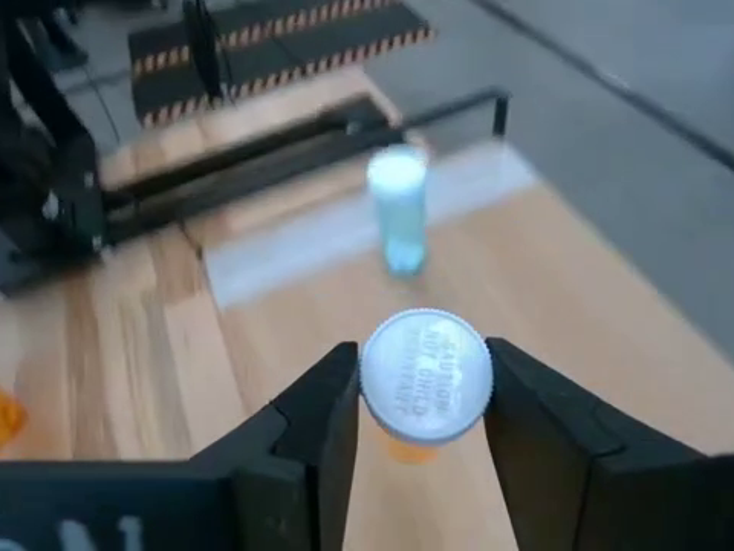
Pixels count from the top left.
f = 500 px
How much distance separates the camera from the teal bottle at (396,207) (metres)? About 0.220 metres
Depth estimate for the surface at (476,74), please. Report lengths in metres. About 2.282 metres
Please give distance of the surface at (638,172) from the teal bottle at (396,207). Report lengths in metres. About 1.819 metres
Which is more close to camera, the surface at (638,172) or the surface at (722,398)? The surface at (722,398)
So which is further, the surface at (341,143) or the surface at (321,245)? The surface at (341,143)
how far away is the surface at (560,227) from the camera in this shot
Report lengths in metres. About 0.266 metres
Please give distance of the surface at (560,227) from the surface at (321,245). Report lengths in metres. About 0.130 metres
